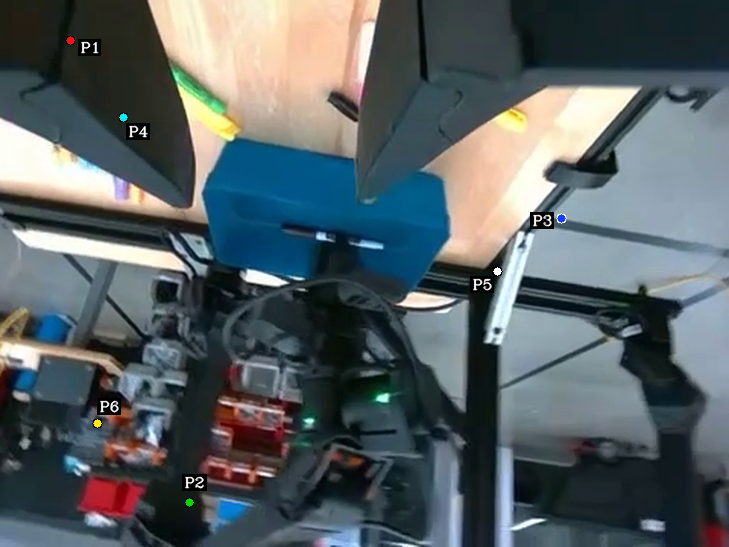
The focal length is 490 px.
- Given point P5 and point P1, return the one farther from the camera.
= point P5
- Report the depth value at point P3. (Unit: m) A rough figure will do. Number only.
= 2.01
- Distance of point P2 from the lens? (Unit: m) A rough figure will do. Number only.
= 0.55
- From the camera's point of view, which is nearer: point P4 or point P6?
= point P4
